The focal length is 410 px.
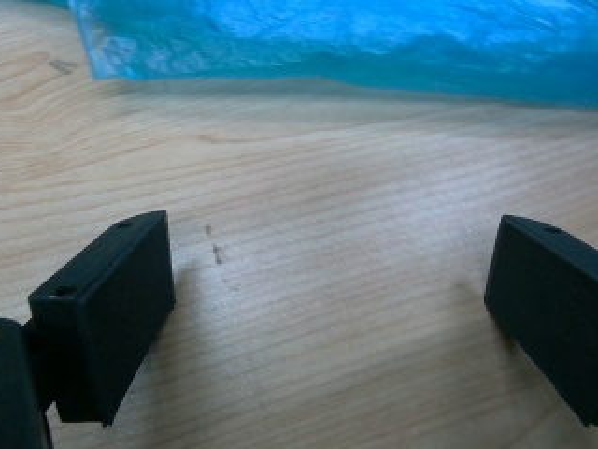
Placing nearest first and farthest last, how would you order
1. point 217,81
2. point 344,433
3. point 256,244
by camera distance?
1. point 344,433
2. point 256,244
3. point 217,81

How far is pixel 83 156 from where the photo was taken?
12.1 cm

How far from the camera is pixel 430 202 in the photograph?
0.376 ft

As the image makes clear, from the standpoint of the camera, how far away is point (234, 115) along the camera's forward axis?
12.9 cm

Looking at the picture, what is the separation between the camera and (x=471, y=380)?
0.306 ft

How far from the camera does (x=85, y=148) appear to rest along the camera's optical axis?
0.400 ft

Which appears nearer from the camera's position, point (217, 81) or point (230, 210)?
point (230, 210)

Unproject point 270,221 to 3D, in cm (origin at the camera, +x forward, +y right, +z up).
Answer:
(11.1, -0.8, 0.1)

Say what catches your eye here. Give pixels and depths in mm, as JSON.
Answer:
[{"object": "blue bag", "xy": [384, 47], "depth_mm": 116}]

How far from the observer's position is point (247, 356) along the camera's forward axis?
95mm

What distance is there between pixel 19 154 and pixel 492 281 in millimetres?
136

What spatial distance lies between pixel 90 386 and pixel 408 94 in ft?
0.391

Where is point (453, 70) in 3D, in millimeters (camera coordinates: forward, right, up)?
(120, 46, 46)

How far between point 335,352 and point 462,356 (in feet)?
0.098

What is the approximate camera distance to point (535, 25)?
0.388 ft

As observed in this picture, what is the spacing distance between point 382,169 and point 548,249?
5.5 cm

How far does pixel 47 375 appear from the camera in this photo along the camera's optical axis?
63 millimetres
